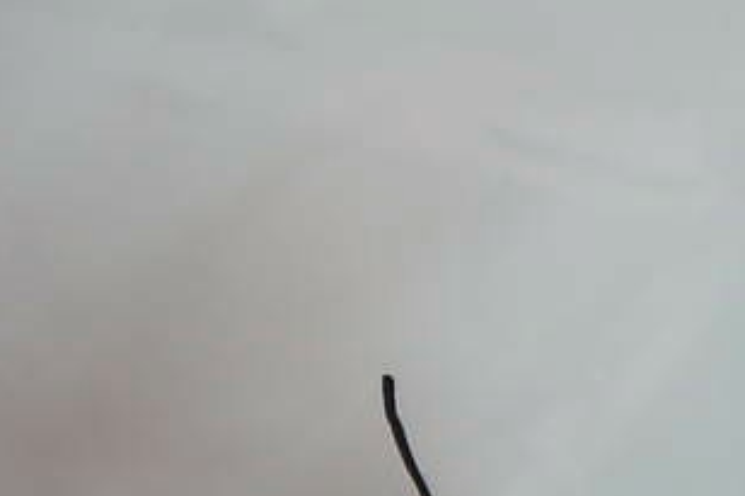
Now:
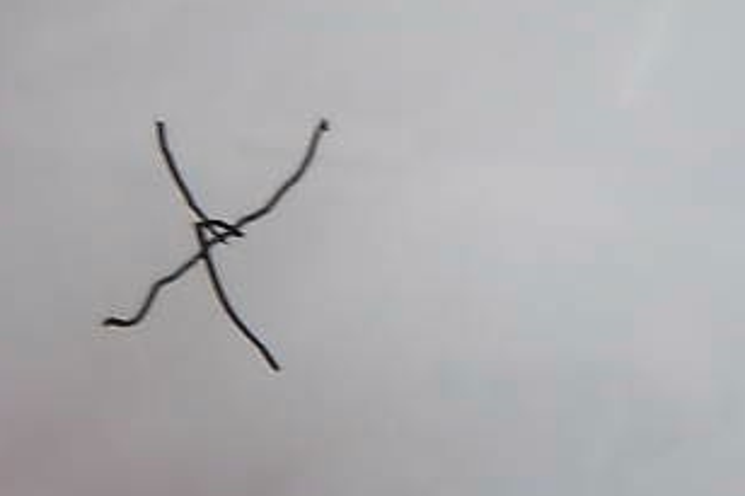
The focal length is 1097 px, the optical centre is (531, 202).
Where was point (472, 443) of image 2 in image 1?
out of view
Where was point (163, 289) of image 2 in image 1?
out of view
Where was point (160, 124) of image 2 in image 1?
[390, 378]
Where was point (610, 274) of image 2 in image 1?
out of view
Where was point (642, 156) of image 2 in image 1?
out of view
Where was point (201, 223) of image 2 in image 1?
out of view
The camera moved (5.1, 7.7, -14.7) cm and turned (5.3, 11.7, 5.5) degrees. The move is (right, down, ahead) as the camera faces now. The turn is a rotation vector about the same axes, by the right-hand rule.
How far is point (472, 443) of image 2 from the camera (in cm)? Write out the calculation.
Same point in image 1: out of view, so can't triangulate
Estimated depth: about 34.7 cm
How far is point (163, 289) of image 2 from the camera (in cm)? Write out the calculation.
Same point in image 1: out of view, so can't triangulate
Estimated depth: about 34.8 cm
